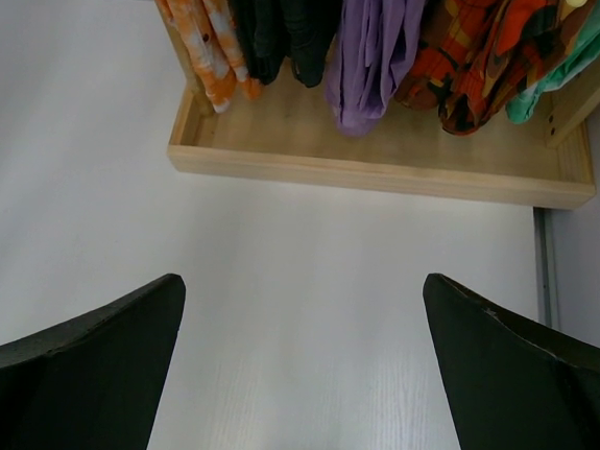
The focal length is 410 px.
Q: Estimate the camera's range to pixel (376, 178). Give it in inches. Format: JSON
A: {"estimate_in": 21.6}
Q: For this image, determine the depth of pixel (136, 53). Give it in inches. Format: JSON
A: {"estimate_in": 27.3}
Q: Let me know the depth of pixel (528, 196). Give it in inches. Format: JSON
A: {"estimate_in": 21.0}
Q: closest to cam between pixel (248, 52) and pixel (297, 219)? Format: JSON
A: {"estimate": "pixel (248, 52)"}
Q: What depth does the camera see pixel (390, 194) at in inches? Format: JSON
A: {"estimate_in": 22.6}
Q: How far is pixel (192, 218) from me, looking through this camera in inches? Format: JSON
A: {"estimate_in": 22.7}
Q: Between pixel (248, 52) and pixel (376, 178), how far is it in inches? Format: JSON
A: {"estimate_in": 9.0}
